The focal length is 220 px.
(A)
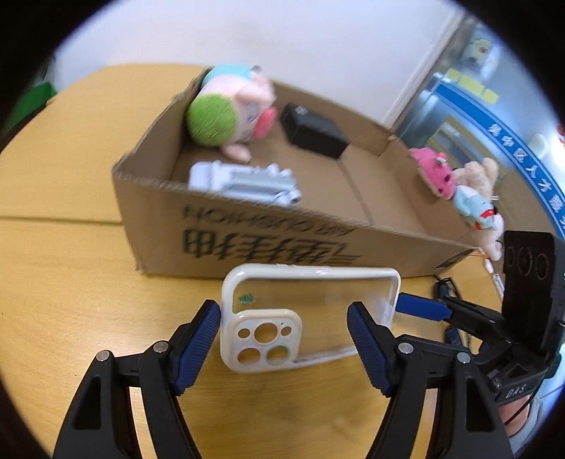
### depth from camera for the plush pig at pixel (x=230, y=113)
approximately 194 mm

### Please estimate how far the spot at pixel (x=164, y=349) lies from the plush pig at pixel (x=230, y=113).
approximately 218 mm

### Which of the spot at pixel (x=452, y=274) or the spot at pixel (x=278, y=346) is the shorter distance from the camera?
the spot at pixel (x=278, y=346)

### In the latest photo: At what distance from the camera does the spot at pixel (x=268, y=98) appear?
approximately 189 mm

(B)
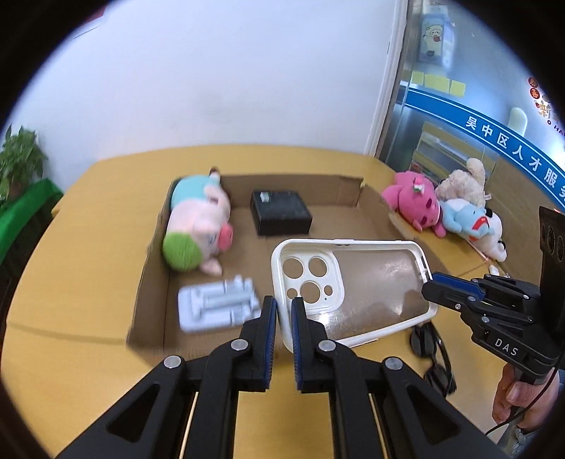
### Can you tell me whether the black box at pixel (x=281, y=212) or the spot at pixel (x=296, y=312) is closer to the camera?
the spot at pixel (x=296, y=312)

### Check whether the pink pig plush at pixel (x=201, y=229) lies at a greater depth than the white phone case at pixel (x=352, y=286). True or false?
true

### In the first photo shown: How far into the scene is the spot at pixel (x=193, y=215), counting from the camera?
approximately 96 mm

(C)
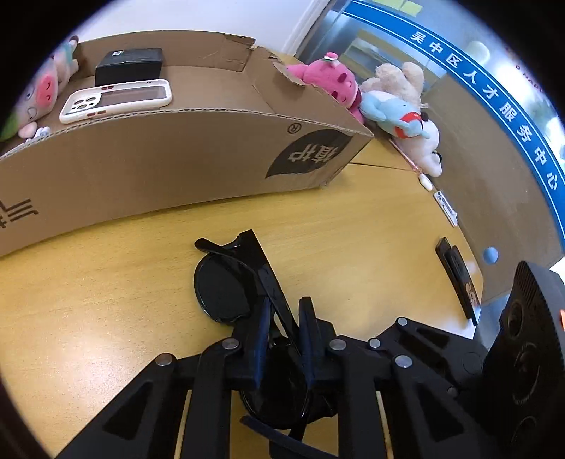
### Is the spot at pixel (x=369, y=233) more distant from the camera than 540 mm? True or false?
false

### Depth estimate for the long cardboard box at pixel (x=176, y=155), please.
approximately 103 mm

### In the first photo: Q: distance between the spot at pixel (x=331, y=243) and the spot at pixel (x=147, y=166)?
approximately 134 mm

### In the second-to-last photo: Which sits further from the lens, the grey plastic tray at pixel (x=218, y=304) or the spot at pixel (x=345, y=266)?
the grey plastic tray at pixel (x=218, y=304)

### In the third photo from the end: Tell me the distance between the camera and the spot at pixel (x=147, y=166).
approximately 116 mm

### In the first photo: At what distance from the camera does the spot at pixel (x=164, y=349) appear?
approximately 69 mm

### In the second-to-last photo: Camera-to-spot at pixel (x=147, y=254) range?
approximately 228 mm

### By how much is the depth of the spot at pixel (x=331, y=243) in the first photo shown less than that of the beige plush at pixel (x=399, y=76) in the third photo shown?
240 mm

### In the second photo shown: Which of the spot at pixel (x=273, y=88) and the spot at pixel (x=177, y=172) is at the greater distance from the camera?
the spot at pixel (x=273, y=88)

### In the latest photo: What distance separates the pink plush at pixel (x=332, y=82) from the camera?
approximately 348 mm

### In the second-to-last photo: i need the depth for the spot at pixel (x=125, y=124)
approximately 599 mm

